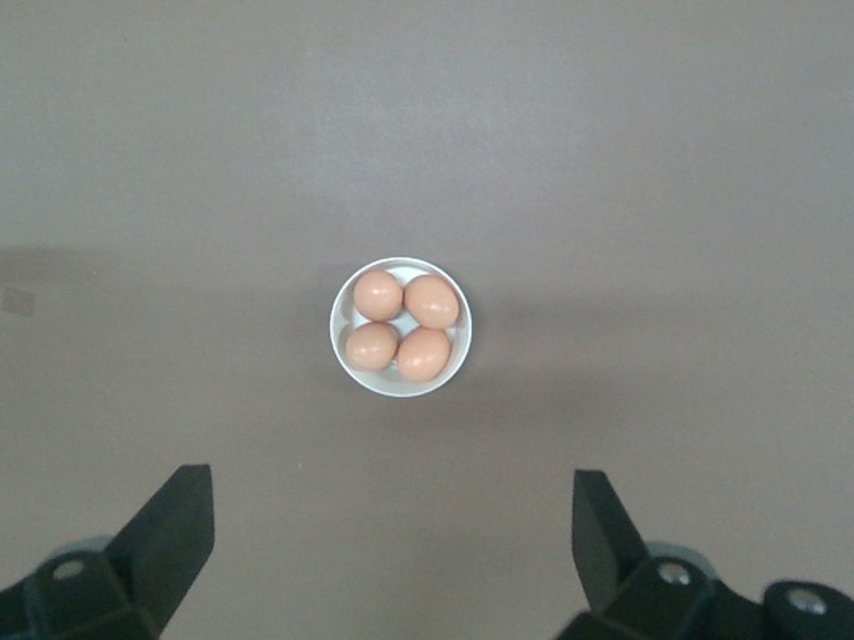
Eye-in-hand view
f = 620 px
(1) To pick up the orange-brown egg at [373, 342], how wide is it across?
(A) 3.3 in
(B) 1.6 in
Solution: B
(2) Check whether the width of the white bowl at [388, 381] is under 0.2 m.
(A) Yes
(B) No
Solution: A
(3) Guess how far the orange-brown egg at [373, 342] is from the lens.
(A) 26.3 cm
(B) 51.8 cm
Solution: B
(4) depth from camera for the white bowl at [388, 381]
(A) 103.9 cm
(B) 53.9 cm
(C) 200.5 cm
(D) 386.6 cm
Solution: B
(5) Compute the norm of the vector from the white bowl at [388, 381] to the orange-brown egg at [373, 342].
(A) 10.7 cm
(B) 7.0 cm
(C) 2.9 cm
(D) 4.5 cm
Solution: D
